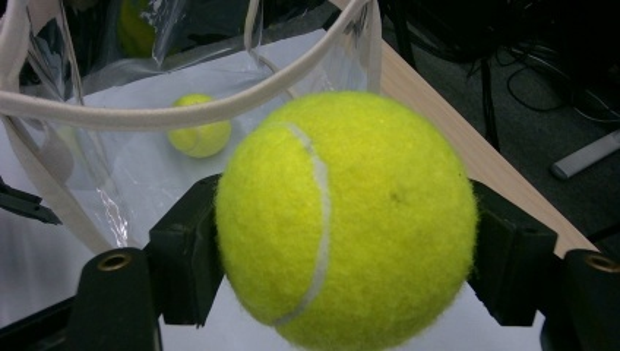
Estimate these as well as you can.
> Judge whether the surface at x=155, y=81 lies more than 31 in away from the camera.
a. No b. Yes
a
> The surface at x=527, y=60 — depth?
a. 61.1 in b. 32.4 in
a
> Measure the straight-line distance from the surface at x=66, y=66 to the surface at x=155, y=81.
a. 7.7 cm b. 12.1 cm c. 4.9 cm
b
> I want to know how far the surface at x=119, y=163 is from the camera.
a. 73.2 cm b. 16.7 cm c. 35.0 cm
c
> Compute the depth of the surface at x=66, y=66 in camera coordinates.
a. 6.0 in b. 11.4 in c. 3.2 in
b
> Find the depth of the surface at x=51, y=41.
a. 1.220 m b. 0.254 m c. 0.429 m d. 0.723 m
b
